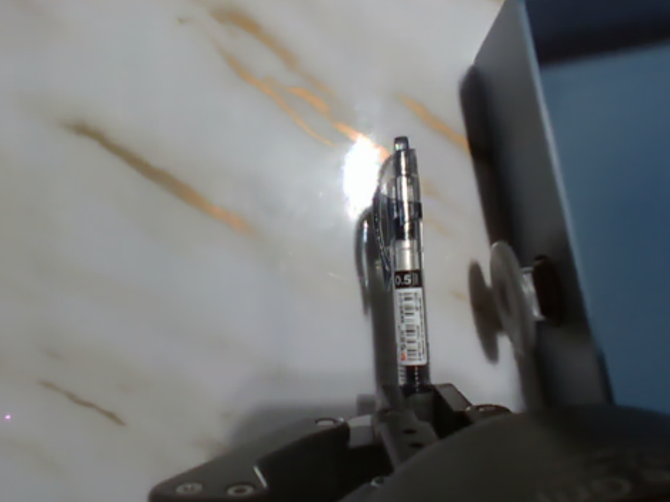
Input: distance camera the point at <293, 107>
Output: 26.9cm
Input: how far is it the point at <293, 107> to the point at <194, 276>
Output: 8.2cm
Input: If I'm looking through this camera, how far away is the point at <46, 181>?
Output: 26.3cm
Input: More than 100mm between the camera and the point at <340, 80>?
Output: yes
